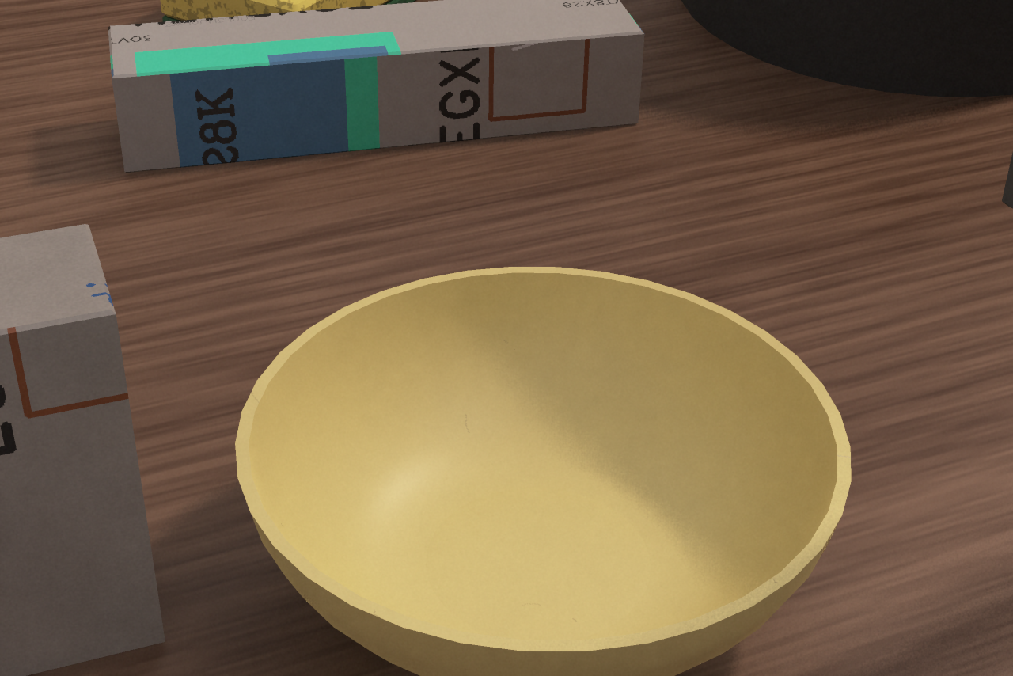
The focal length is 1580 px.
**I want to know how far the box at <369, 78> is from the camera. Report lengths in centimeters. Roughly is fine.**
54

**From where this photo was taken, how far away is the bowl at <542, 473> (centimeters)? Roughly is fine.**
41

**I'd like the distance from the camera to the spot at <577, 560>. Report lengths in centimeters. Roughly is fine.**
38

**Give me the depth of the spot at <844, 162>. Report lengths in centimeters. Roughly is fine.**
56

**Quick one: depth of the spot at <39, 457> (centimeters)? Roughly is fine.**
32

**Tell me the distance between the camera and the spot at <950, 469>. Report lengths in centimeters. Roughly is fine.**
42

